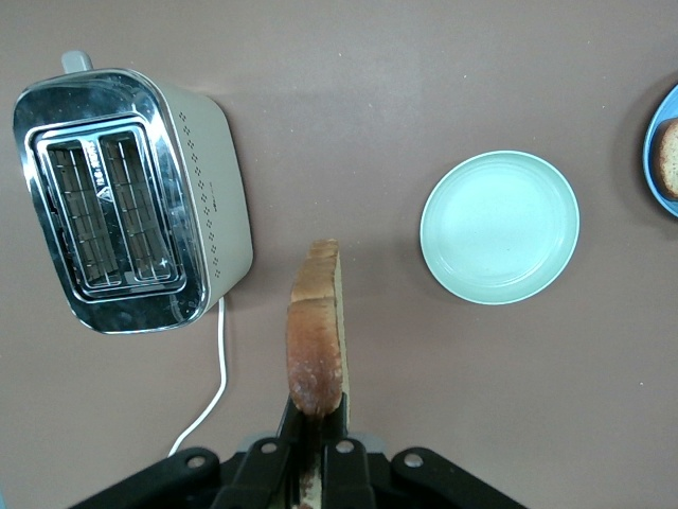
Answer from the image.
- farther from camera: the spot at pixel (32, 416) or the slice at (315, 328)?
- The spot at pixel (32, 416)
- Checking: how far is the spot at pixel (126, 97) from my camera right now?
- Approx. 35.5 centimetres
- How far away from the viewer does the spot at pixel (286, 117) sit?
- Approx. 52.7 centimetres
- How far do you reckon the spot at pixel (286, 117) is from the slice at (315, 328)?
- Approx. 44.5 centimetres
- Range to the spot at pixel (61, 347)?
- Approx. 63.2 centimetres
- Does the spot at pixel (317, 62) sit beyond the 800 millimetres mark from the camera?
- No
